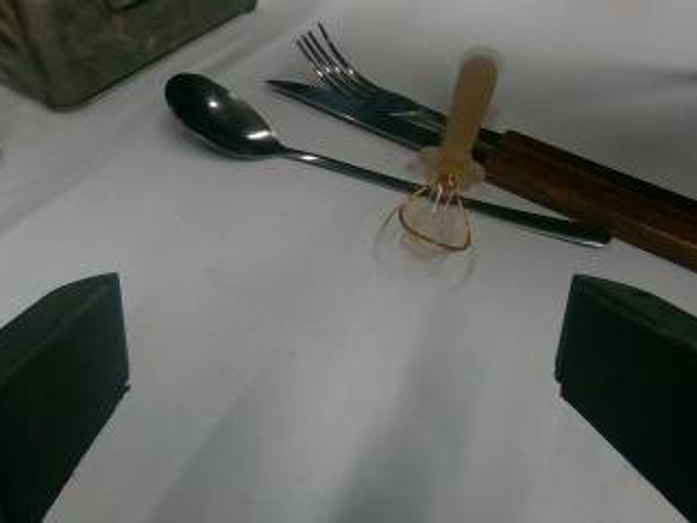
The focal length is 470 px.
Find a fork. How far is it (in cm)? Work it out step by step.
Position in the image: (332, 68)
Opposite edges: (300, 37), (412, 121)
Size in pixels = sqrt((412 - 300)^2 + (121 - 37)^2) = 140 px
Actual size ≈ 6.9 cm
Distance from the camera = focal length * actual size / size in pixels = 470 * 6.9 / 140 = 23.2 cm
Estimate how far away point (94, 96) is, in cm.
21.4
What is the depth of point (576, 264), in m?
0.176
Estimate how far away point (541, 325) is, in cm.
15.8
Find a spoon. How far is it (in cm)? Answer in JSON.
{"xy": [210, 110], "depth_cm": 18.9}
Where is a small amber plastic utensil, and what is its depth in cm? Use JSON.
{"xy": [432, 212], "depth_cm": 18.5}
